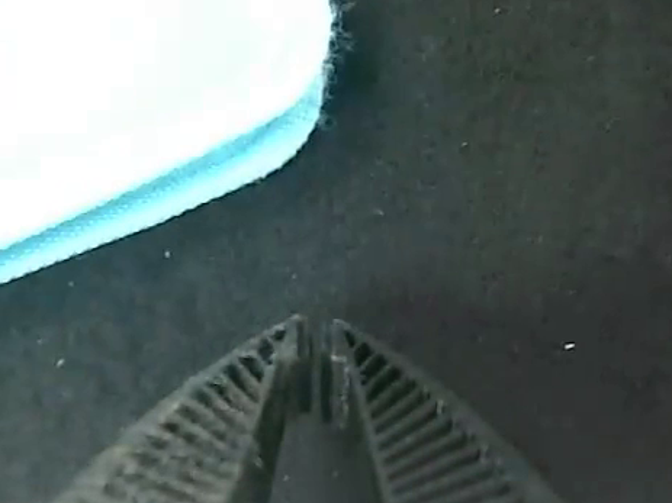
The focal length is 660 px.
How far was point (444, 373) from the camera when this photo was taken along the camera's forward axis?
5.78 inches

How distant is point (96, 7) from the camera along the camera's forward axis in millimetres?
149

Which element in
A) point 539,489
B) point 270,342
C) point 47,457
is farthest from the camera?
point 47,457

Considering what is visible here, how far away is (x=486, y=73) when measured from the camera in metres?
0.15

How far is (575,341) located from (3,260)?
12.8 cm

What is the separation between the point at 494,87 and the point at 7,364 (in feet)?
0.41

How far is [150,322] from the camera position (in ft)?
0.49

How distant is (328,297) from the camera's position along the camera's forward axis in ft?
0.49

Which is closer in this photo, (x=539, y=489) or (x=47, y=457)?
(x=539, y=489)

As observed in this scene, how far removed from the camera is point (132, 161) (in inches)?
5.71

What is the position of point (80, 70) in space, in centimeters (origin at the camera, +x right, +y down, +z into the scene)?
(-5.7, -4.1, 14.9)

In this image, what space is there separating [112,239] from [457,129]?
8.1cm

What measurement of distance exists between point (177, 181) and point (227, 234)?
0.02 meters

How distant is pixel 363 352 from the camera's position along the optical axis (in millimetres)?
122

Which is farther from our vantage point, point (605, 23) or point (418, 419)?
point (605, 23)

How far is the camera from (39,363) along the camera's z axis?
15.1cm

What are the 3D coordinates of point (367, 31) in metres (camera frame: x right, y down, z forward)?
(0.007, -0.050, 0.150)

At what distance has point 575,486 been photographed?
5.69 inches

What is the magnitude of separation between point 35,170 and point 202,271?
0.04 m

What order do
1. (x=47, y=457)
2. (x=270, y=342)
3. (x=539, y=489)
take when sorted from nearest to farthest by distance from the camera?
1. (x=539, y=489)
2. (x=270, y=342)
3. (x=47, y=457)

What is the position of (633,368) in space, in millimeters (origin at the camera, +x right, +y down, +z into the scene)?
(66, 26, 144)

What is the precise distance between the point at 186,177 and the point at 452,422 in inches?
3.19
